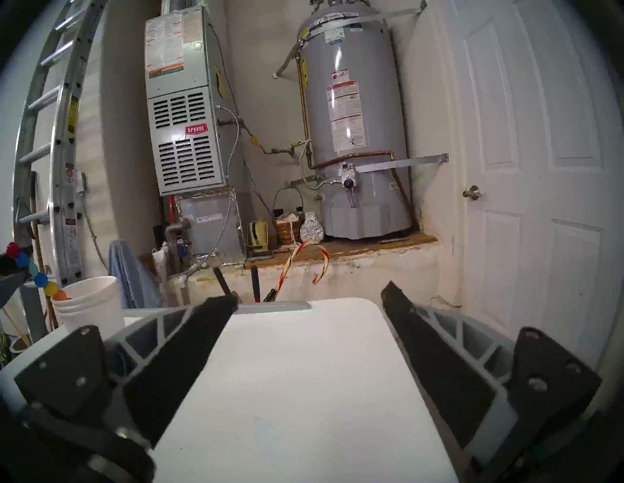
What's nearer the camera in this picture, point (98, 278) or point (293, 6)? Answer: point (98, 278)
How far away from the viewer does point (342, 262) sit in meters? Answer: around 1.309 m
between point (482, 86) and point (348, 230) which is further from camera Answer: point (348, 230)
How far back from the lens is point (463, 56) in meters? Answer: around 0.899 m
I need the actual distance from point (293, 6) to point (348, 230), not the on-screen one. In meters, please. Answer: around 1.959 m
